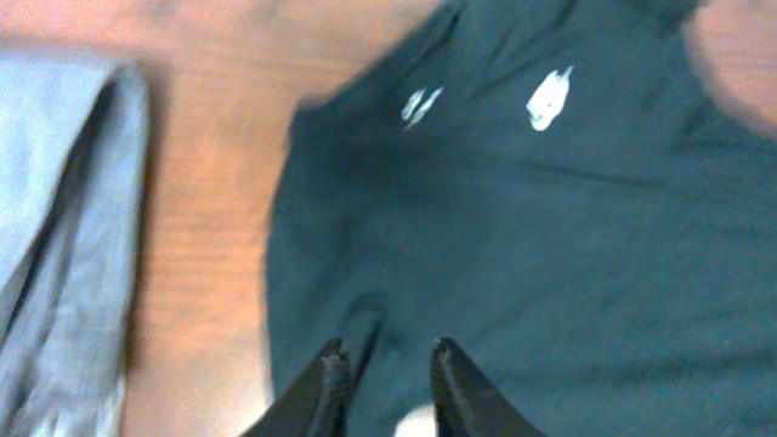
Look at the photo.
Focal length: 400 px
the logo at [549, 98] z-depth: 32.2 cm
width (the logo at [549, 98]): 2.4 cm
